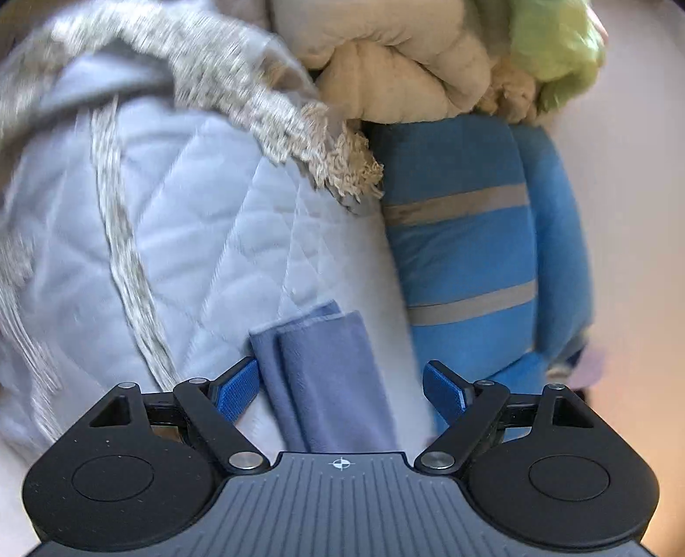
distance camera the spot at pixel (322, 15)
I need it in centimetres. I'd say 24.0 cm.
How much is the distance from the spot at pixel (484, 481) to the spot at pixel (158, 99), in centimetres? The distance is about 21.0 cm.
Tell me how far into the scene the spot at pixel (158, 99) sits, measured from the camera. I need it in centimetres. About 13.9 cm from the camera.
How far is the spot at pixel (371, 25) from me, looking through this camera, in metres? Maybe 0.263 m.
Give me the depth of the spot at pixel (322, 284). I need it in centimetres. Approximately 29.0 cm.
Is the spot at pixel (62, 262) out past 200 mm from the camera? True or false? false
